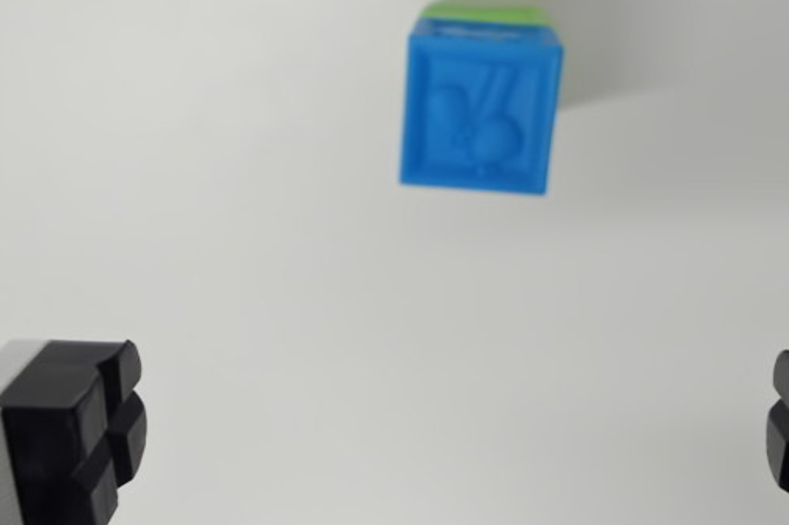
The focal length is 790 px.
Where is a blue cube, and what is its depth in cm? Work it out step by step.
Location: (483, 65)
Endpoints: (407, 92), (555, 103)
Apparent size = √((555 - 407)² + (103 - 92)²) = 148 px
Actual size ≈ 5.2 cm
Depth = focal length × actual size / apparent size = 790 × 5.2 / 148 = 27.8 cm
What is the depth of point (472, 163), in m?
0.284
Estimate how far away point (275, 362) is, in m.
0.425
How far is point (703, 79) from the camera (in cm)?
37.9
